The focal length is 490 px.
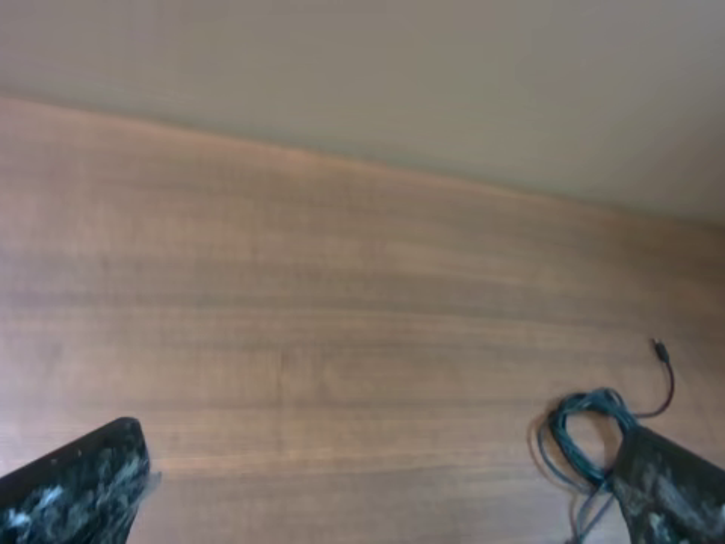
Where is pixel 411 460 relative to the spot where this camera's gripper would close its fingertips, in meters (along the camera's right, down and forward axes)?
(0.036, 0.120, 0.303)

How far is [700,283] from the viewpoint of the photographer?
704 millimetres

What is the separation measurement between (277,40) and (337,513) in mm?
443

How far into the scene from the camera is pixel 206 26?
1.594 ft

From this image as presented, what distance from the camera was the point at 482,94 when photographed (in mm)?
583

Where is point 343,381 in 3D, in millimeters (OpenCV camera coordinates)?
(-16, 95, 424)

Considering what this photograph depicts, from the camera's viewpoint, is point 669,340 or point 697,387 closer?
point 697,387

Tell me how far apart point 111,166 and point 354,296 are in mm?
272

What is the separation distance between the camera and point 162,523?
32.0cm

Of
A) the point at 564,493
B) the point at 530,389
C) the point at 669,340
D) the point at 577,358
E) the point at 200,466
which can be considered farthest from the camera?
the point at 669,340

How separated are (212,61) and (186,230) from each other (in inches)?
7.23

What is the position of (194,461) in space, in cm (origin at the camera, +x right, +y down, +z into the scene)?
(-11.8, 13.3, 34.9)

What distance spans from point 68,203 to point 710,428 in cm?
69.9

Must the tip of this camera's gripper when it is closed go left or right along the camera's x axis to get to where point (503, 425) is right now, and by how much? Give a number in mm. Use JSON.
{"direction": "right", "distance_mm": 126}

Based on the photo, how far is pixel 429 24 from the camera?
509 mm

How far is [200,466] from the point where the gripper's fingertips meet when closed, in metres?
0.298

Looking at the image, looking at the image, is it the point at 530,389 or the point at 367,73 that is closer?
the point at 530,389

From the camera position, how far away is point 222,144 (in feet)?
1.854

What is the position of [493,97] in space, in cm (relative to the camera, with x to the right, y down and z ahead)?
(15.9, -21.2, 58.8)

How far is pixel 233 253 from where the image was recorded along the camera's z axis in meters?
0.474

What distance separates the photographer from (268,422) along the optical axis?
0.382 m

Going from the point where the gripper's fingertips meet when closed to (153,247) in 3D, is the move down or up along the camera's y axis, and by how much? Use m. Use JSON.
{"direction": "up", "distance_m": 0.056}

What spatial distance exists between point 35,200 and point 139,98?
0.162 m

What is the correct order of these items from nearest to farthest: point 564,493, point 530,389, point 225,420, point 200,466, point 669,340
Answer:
point 200,466, point 225,420, point 564,493, point 530,389, point 669,340

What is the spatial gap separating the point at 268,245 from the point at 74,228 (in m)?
0.167

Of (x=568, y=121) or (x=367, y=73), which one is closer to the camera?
(x=367, y=73)

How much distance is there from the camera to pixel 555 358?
518mm
